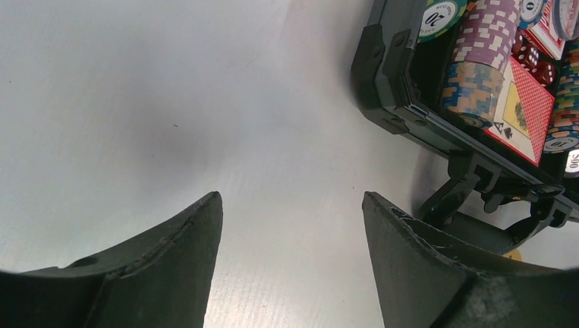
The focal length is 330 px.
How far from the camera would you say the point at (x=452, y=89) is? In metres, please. 0.203 metres, roughly.
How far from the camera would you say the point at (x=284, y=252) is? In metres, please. 0.191 metres, roughly.
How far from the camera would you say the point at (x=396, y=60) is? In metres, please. 0.159 metres, roughly.
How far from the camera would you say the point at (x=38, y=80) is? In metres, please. 0.129 metres, roughly.
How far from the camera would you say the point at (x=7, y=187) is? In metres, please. 0.128 metres, roughly.
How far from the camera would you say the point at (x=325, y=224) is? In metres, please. 0.203 metres, roughly.
